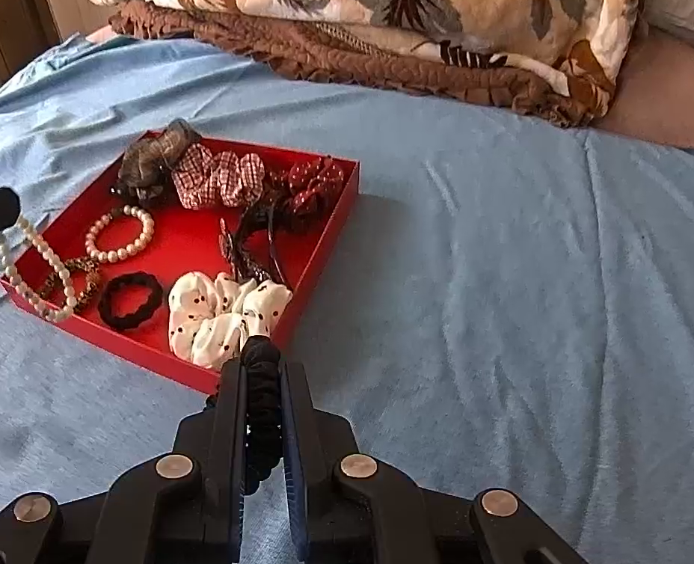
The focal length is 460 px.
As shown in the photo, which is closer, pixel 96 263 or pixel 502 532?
pixel 502 532

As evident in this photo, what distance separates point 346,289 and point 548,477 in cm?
20.2

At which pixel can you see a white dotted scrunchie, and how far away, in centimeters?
(226, 315), 27.6 centimeters

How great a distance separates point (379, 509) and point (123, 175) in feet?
1.22

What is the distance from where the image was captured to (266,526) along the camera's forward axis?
22.8cm

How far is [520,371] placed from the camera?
305 millimetres

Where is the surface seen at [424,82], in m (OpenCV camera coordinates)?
(0.109, -0.254, 0.554)

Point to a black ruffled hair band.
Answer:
(261,412)

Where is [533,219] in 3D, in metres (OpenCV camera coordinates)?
(0.177, -0.055, 0.404)

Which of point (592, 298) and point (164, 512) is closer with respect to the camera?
point (164, 512)

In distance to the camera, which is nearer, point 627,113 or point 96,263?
point 96,263

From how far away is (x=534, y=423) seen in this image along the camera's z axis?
278mm

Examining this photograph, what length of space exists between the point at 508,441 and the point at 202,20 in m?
0.73

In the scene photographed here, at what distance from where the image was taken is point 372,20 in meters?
0.50

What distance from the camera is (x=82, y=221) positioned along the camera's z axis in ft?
1.22

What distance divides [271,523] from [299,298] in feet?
0.49

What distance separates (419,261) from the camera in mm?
371

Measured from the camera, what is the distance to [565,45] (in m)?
0.48

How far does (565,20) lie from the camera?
1.481 ft
